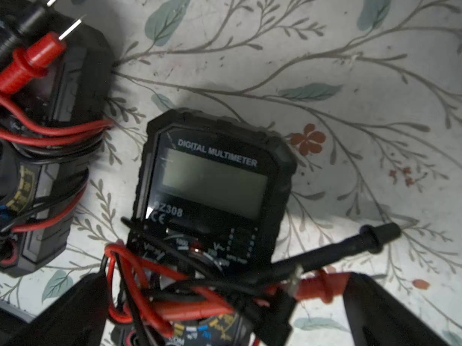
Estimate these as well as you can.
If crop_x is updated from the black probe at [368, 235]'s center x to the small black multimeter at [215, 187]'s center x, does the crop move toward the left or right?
left

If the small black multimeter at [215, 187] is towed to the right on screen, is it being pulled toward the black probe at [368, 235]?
yes

